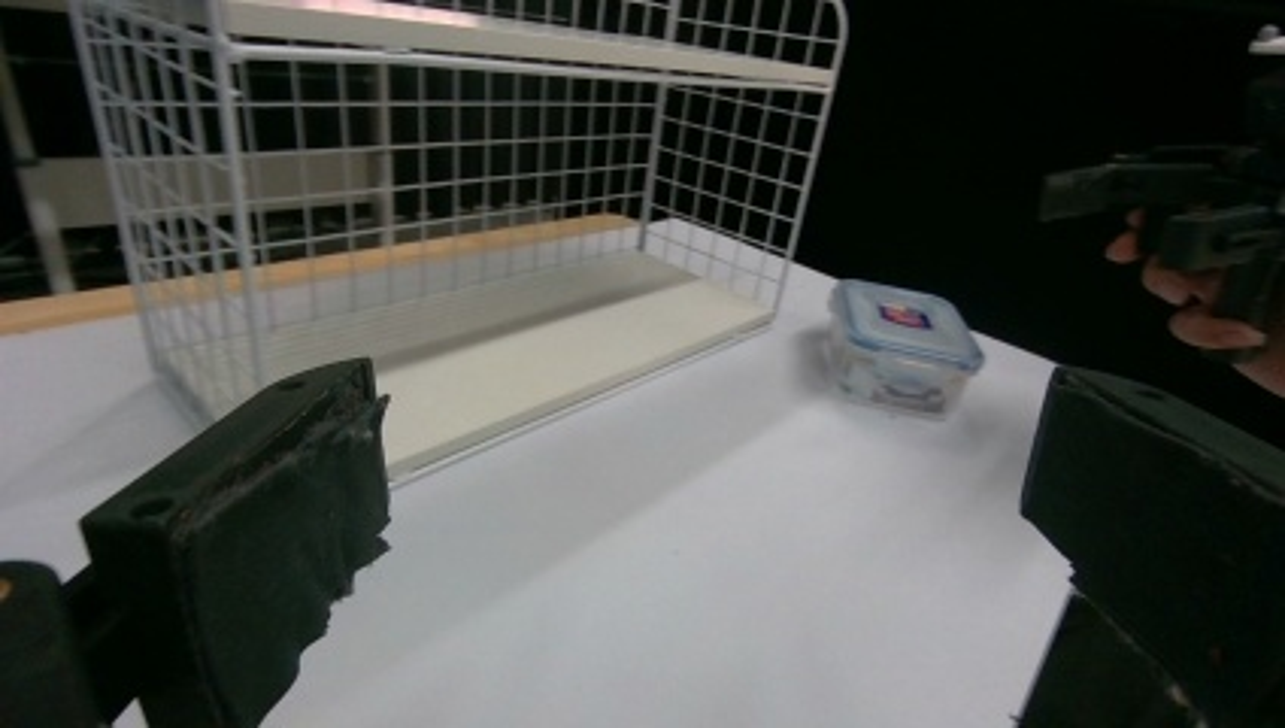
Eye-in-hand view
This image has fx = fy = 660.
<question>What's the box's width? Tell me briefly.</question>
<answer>Somewhere near 95 millimeters.</answer>
